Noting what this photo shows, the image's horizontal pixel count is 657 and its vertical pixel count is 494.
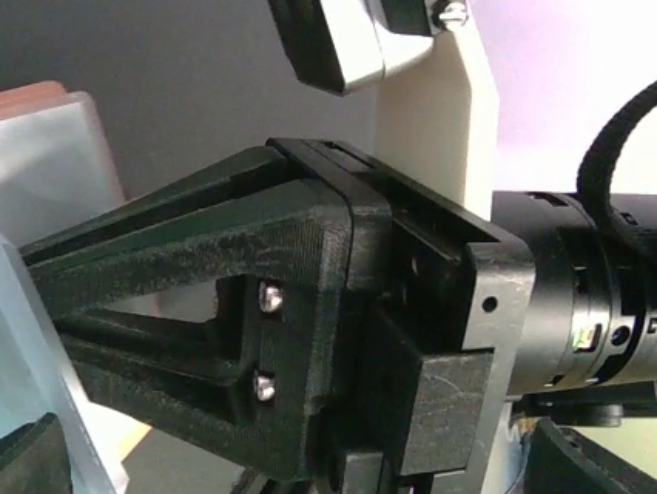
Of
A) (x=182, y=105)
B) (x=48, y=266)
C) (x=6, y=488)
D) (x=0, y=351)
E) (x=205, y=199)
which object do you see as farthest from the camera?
(x=182, y=105)

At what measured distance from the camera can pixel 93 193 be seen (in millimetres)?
160

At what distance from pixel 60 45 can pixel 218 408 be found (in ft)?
0.389

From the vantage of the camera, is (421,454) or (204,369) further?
(204,369)

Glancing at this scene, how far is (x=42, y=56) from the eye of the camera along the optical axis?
0.169m

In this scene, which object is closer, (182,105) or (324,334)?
(324,334)

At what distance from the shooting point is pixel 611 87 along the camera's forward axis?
0.625m

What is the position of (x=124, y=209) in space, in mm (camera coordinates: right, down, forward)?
(-48, -9, 140)

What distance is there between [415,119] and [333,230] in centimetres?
4.2

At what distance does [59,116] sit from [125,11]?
7.2 centimetres

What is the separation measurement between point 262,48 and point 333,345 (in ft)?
0.678

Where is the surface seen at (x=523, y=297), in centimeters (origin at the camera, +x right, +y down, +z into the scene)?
(3.4, 0.9, 10.9)

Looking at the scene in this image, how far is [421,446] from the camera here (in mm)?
114

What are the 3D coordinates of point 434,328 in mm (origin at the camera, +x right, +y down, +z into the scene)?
(20, 15, 115)

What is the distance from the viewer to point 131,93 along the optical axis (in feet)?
0.663

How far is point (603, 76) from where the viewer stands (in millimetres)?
623

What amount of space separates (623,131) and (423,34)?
2.12 inches

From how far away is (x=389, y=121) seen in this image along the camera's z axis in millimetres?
153

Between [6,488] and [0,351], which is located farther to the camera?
[0,351]

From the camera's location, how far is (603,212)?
0.495ft

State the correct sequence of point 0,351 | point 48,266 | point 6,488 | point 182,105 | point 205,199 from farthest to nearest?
point 182,105
point 205,199
point 48,266
point 0,351
point 6,488

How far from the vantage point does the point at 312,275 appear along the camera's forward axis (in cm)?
12.0

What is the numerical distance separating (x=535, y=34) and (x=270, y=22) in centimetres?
41.5
